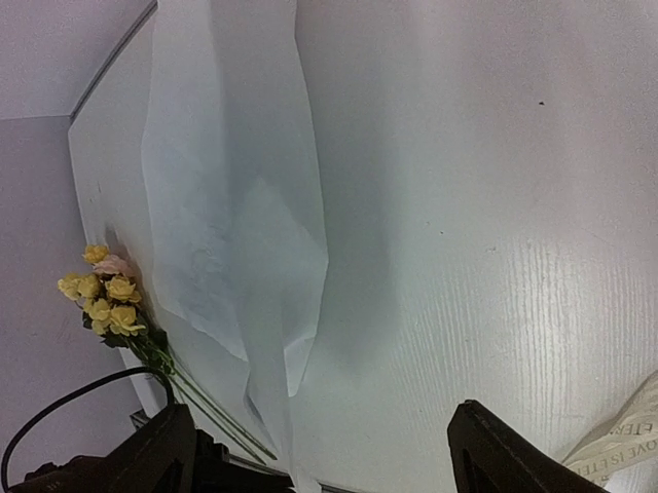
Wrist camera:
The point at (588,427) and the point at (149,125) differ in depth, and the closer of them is the point at (588,427).
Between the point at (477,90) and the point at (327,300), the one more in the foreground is the point at (477,90).
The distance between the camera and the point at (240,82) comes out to 331 mm.
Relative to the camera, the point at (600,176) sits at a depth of 182 mm.
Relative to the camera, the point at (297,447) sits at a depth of 413 mm.
